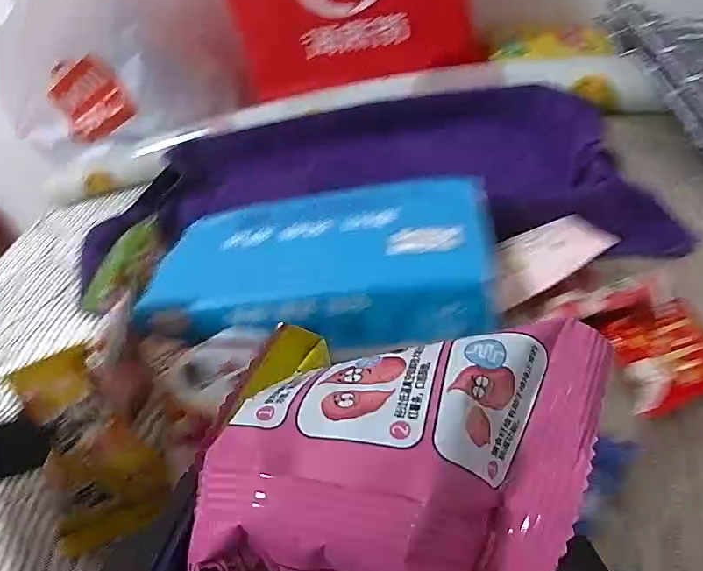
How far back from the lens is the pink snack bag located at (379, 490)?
approx. 7 cm
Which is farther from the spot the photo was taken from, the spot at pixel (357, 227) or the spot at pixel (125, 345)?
the spot at pixel (357, 227)
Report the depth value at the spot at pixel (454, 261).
approx. 20 cm
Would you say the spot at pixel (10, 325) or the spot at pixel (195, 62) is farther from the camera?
the spot at pixel (195, 62)
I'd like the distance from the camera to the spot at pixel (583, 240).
approx. 22 cm
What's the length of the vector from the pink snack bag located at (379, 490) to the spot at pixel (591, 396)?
approx. 3 cm
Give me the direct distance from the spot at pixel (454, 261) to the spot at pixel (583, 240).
approx. 6 cm
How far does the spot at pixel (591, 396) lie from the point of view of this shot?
approx. 7 cm
